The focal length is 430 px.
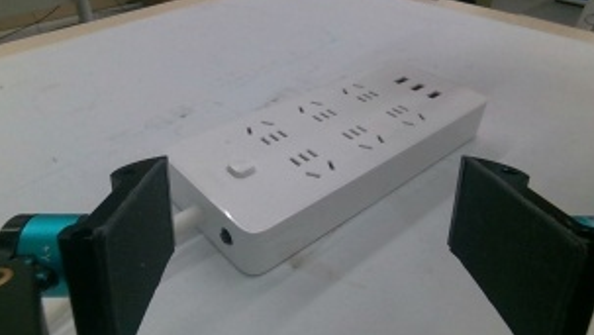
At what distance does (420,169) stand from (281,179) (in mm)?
104

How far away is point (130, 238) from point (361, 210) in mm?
182

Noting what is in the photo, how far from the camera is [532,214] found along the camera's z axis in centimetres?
8.1

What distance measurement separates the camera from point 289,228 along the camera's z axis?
0.666 feet

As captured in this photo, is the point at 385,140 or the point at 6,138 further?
the point at 6,138

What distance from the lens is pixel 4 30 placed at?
217.3 cm

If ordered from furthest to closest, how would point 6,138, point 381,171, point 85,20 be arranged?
point 85,20 → point 6,138 → point 381,171

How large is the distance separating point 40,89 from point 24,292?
13.63 inches

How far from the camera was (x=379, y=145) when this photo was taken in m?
0.251

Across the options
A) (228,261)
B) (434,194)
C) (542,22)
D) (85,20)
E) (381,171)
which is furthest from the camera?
(85,20)

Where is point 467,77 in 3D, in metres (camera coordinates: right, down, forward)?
(0.160, -0.084, 0.410)

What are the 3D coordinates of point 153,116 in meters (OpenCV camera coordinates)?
(-0.109, -0.039, 0.320)

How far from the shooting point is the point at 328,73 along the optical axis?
398 mm

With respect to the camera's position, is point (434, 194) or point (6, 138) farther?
point (6, 138)

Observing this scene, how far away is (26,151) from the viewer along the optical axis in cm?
27.6

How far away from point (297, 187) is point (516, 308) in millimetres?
139

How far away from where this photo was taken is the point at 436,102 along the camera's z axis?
0.978ft

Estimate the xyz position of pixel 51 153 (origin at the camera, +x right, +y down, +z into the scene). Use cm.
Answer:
(-16.3, -0.9, 27.5)

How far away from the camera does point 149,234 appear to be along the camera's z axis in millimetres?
90

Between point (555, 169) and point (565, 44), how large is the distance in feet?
0.924

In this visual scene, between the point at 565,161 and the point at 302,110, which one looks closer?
the point at 302,110

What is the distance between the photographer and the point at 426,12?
56.5cm

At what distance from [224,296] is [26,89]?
27.5cm
